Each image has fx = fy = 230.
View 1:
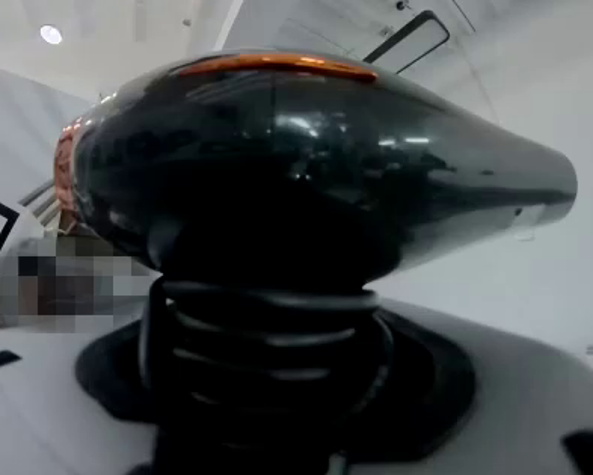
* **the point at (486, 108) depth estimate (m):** 0.969
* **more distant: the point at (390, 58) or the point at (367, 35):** point at (367, 35)
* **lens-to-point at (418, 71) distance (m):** 1.286
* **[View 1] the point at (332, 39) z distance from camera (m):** 1.070
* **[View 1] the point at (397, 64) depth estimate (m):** 0.904
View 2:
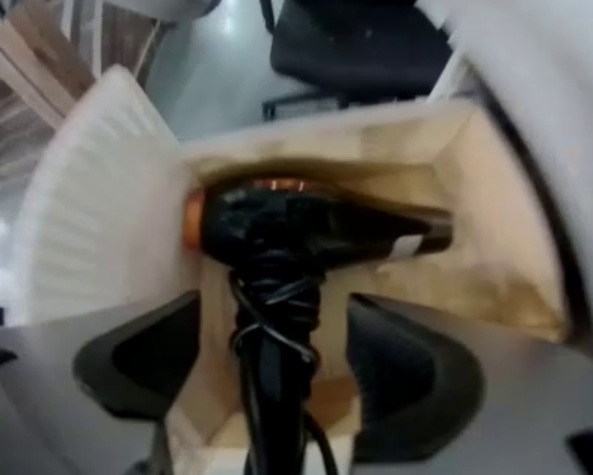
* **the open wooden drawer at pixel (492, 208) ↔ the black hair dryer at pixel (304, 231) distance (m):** 0.179
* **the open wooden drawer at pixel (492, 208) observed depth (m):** 0.177
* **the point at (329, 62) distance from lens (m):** 0.443
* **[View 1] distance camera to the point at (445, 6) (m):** 0.750
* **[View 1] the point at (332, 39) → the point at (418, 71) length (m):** 0.725
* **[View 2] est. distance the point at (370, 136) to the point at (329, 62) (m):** 0.427
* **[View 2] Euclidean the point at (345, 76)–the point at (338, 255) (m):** 0.482
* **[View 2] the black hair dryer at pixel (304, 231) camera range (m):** 0.162
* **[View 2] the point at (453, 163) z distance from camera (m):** 0.208
